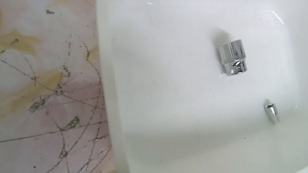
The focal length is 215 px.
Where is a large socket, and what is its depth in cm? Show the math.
Position in the image: (232, 59)
Edge pixels: (228, 43), (237, 73)
Apparent size = √((237 - 228)² + (73 - 43)²) = 31 px
Physical size ≈ 3.0 cm
Depth = focal length · physical size / apparent size = 215 · 3.0 / 31 = 20.8 cm
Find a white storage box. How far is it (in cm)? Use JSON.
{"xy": [132, 86], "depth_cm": 17.4}
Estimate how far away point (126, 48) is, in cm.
17.6
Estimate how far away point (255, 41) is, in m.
0.242
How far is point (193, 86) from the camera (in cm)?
20.0
